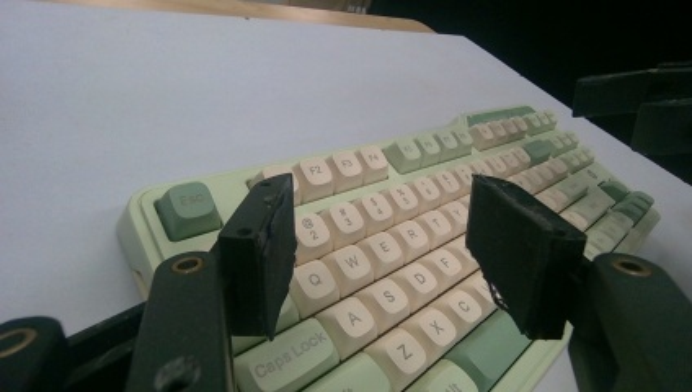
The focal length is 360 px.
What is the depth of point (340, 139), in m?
0.259
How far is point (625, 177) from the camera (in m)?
0.387
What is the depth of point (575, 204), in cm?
24.5
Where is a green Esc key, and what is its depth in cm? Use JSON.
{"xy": [186, 208], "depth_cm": 12.6}
